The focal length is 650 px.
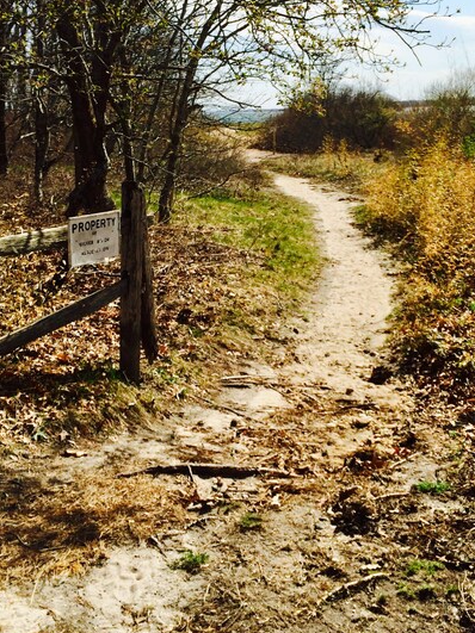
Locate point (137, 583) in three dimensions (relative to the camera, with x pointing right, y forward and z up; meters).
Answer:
(-0.58, 3.89, -1.55)

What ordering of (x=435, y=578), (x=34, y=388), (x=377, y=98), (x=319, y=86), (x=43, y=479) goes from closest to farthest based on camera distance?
(x=435, y=578)
(x=43, y=479)
(x=34, y=388)
(x=319, y=86)
(x=377, y=98)

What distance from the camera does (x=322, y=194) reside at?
23424mm

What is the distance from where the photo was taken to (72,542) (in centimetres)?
418

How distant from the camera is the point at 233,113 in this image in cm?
1156

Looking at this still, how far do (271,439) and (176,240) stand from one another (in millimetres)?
6917

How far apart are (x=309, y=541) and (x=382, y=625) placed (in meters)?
0.82

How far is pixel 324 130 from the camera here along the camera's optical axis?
3811 cm

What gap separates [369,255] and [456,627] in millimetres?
10704

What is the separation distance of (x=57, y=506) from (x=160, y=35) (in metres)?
6.73

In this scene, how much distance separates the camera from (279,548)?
4.25 m

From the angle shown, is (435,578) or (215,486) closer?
(435,578)

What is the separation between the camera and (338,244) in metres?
14.8

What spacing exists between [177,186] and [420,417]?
8663 millimetres

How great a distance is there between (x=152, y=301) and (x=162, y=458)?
73.5 inches

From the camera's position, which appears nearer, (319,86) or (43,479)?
(43,479)

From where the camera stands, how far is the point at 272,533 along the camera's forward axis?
441cm

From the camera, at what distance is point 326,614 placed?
367 cm

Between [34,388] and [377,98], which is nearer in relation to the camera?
[34,388]

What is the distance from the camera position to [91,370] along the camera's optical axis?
6.13m

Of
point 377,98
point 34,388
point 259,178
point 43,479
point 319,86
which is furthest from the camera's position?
point 377,98

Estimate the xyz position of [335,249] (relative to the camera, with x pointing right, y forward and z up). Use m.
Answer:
(2.17, 14.28, 1.48)

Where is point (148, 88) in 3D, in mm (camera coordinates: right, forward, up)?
(-1222, 8788, 3132)
